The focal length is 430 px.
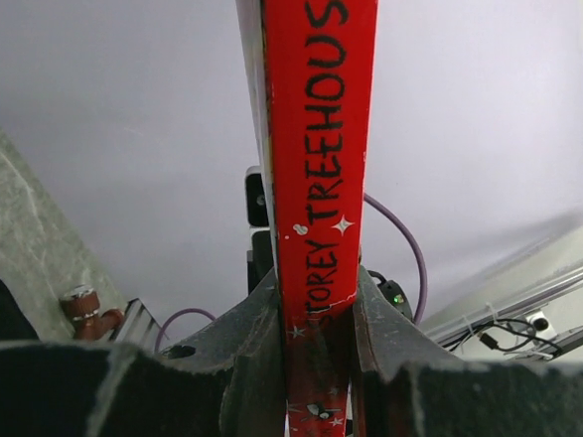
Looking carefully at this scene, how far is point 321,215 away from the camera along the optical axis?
0.085 metres

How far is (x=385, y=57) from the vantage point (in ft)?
2.036

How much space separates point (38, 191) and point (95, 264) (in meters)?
0.127

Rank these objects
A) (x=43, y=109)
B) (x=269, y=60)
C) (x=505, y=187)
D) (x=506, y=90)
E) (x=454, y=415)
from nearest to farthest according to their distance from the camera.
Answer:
(x=454, y=415), (x=269, y=60), (x=43, y=109), (x=506, y=90), (x=505, y=187)

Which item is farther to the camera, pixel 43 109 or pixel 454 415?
pixel 43 109

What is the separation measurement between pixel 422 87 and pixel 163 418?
0.692 m

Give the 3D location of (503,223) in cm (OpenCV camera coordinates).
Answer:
(41.8, 1.1, 80.3)

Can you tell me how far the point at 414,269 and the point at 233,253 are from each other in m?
0.328

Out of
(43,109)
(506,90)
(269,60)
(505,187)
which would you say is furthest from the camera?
(505,187)

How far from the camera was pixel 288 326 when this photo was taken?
89 mm

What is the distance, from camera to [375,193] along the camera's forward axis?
71.6 cm

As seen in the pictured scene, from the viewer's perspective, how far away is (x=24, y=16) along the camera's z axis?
1.887 ft

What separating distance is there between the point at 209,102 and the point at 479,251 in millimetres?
577

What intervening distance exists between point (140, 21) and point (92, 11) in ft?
0.188

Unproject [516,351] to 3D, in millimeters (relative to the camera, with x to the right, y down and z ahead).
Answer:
(412, 243, 737)

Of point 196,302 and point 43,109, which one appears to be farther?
point 196,302

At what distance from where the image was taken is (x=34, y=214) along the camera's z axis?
587mm

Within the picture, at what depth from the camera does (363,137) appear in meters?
0.076

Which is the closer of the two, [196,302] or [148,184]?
[148,184]

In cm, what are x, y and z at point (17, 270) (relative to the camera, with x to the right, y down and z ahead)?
(-30.4, 5.8, 51.4)

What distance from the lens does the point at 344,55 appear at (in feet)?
0.221

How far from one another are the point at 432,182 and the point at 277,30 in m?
0.711

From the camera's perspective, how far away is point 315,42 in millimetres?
66
